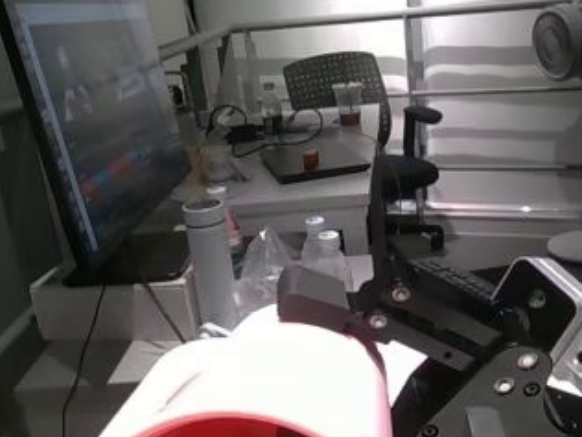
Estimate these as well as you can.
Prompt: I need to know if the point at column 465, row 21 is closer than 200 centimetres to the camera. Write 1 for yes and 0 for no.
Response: 0

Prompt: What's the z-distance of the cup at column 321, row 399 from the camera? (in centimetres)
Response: 15.2 centimetres.

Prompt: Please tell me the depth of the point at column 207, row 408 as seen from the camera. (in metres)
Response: 0.143 metres.

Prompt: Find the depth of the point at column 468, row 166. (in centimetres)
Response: 336.5 centimetres.

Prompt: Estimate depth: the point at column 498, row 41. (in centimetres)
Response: 315.4 centimetres.

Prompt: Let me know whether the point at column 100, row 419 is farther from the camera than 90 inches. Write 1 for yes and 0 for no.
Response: 0

